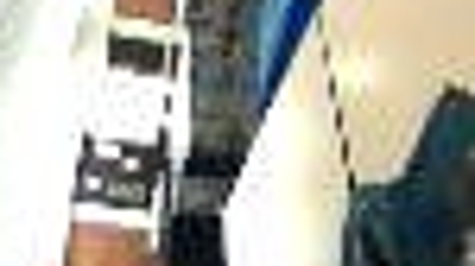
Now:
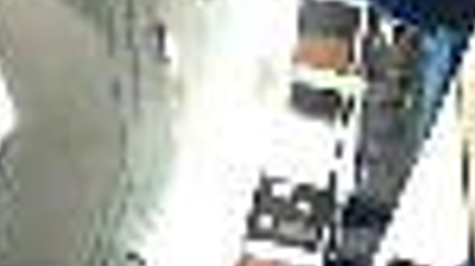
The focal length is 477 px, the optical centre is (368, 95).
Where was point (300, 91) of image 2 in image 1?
[124, 44]
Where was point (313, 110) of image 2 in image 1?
[138, 63]
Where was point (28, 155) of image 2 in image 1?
out of view
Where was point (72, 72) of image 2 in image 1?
out of view
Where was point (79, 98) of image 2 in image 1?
out of view
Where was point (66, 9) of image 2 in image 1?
out of view
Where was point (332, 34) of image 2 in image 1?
out of view
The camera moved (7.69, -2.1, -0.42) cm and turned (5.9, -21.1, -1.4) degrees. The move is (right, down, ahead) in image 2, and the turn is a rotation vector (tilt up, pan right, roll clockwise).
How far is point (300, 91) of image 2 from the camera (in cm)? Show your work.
Same point in image 1: (124, 44)
Lens distortion: too large to triangulate
Estimated depth ≈ 634.3 cm
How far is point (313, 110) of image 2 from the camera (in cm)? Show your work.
Same point in image 1: (138, 63)
Lens distortion: too large to triangulate
Estimated depth ≈ 635.0 cm
